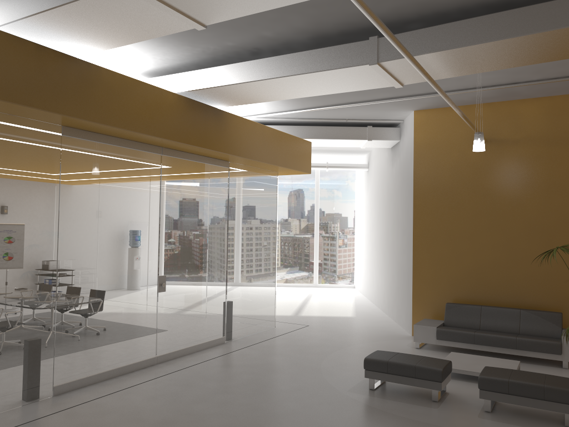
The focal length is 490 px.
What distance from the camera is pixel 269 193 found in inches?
401

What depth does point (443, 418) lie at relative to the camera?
5442mm

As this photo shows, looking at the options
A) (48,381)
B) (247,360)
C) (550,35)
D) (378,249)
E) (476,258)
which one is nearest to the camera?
(550,35)

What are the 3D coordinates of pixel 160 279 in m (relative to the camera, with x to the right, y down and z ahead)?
(-1.88, 1.00, 7.50)

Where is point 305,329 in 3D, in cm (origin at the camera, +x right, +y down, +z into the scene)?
(44, 241, 1023)

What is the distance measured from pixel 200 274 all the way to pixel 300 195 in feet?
32.8

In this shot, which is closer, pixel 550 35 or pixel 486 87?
pixel 550 35

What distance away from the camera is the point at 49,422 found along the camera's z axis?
5139 millimetres

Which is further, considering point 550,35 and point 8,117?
point 8,117

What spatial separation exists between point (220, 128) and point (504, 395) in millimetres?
5465

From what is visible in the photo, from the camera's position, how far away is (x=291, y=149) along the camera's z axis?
32.8ft

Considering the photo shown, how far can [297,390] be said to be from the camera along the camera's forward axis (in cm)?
632

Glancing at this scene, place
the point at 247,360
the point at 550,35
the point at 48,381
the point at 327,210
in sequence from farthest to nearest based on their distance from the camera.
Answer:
the point at 327,210 > the point at 247,360 > the point at 48,381 > the point at 550,35

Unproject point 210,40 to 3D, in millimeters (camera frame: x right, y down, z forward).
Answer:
(-958, -2252, 6412)

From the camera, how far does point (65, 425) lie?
5.09 meters

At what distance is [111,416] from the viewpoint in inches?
210

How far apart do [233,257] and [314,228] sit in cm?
905

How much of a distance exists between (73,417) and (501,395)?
473 centimetres

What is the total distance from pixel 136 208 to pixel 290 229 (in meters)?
11.1

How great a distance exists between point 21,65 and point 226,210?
445 cm

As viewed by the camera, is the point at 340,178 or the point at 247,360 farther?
the point at 340,178

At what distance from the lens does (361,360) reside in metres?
7.87

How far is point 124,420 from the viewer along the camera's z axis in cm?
525
